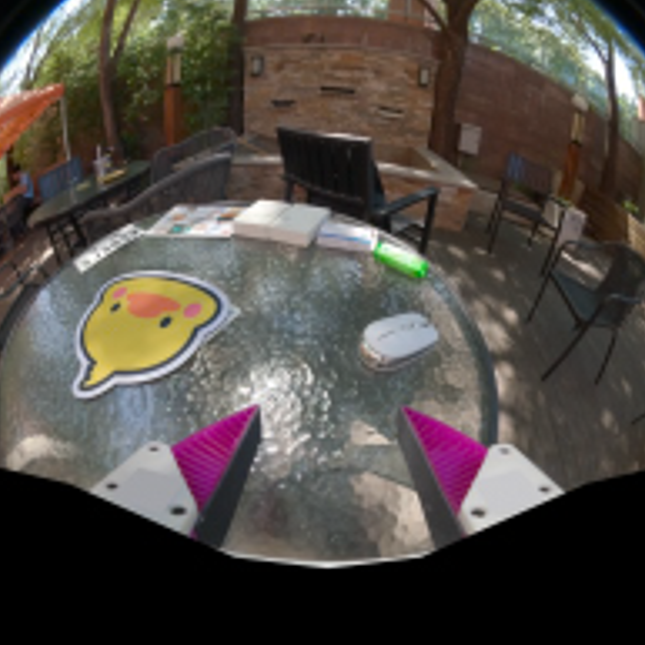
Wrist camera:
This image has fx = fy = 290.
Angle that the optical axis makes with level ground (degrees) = 44
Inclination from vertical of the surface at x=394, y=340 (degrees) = 80
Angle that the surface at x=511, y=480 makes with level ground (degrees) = 38
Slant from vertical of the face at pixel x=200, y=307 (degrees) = 90
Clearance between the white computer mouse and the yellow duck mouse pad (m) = 0.164
